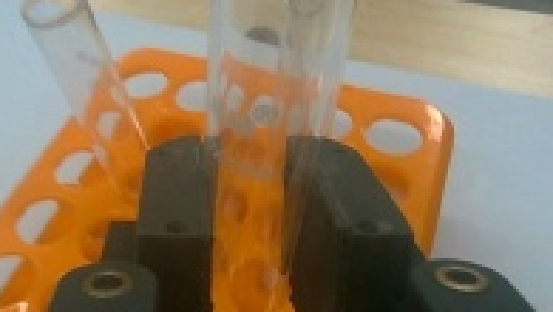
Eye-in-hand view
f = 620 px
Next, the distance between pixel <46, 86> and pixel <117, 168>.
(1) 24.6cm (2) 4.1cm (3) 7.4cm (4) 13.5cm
4

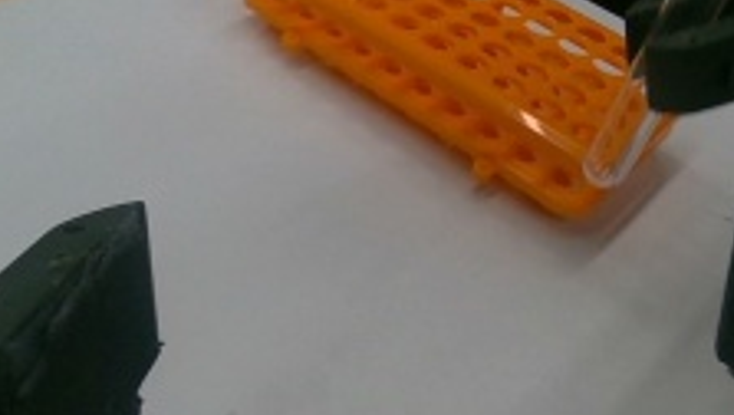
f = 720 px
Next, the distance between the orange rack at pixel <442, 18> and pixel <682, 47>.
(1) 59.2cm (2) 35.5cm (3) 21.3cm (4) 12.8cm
3

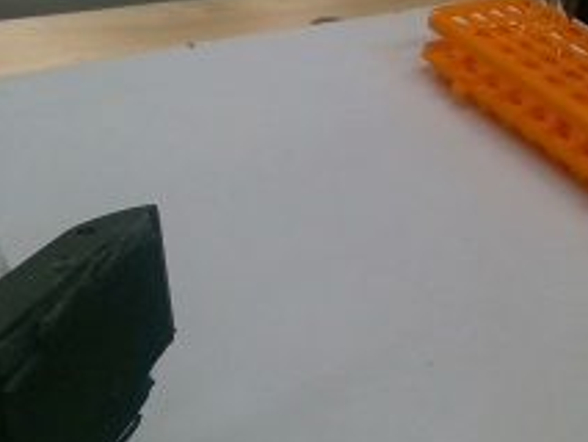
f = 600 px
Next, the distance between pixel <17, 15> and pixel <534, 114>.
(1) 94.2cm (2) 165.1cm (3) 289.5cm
2

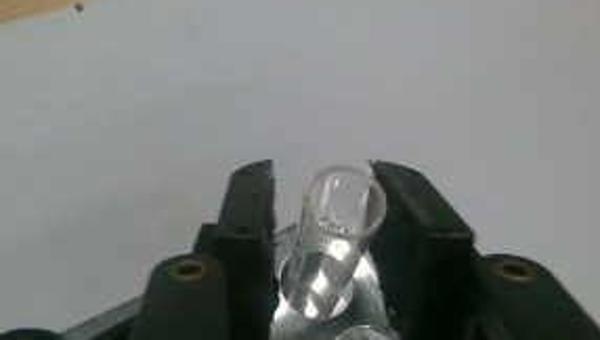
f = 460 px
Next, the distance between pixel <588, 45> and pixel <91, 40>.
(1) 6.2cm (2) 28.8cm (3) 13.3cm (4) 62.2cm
2

